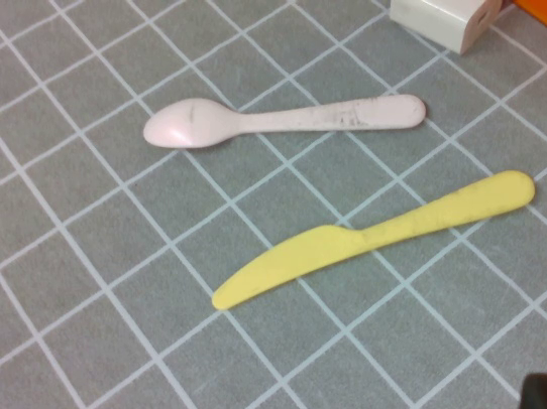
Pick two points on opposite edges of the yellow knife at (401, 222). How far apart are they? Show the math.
Physical span ≈ 17.3 cm
Opposite edges: (221, 285), (531, 178)
Apparent span = √((531 - 221)² + (285 - 178)²) = 328 px
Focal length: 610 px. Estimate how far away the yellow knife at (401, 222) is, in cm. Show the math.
Distance from the camera = focal length × physical span / apparent span = 610 × 17.3 / 328 = 32.2 cm
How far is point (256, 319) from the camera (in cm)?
30.8
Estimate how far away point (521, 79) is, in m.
0.366
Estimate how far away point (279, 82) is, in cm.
37.5
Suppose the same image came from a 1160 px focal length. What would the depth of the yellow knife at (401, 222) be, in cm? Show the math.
Distance from the camera = focal length × physical span / apparent span = 1160 × 17.3 / 328 = 61.2 cm
